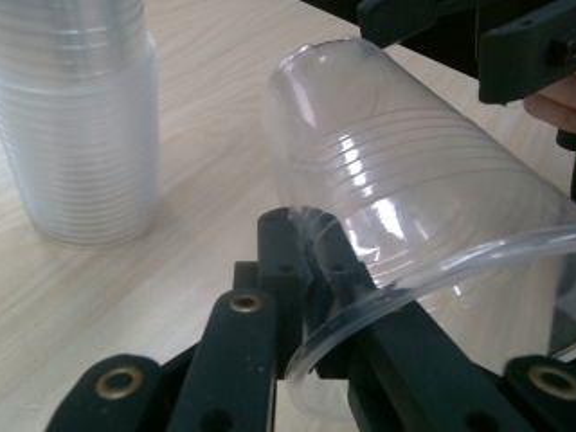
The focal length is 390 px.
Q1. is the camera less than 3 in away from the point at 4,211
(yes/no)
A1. no

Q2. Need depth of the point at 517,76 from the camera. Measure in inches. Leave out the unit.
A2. 4.9

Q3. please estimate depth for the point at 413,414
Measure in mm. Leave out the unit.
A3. 53

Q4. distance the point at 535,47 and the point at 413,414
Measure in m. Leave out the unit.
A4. 0.117

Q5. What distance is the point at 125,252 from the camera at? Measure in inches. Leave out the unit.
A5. 7.9

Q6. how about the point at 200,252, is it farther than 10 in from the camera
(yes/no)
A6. no

